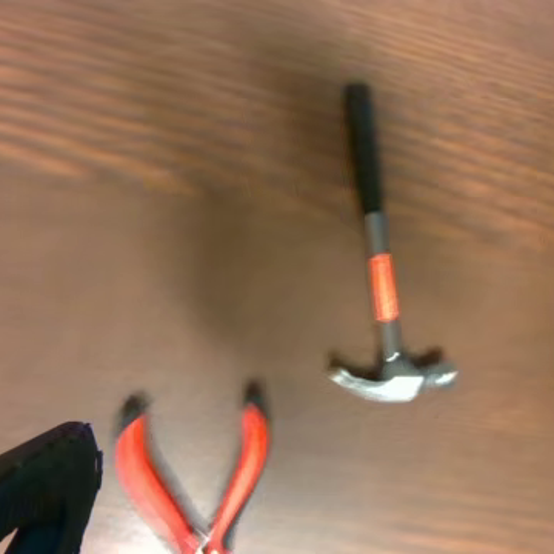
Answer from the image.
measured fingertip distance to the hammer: 0.172 m
